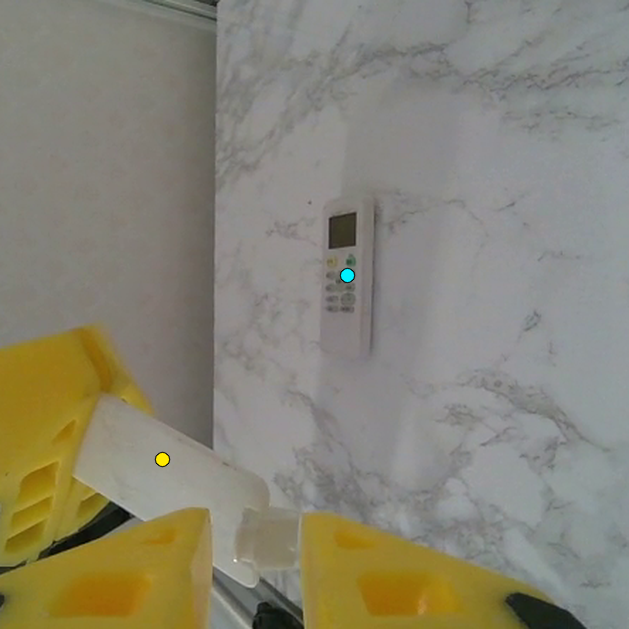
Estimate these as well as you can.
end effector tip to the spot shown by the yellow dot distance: 2.7 cm.
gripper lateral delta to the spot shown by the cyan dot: 7.1 cm to the right.
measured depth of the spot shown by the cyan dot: 44.8 cm.
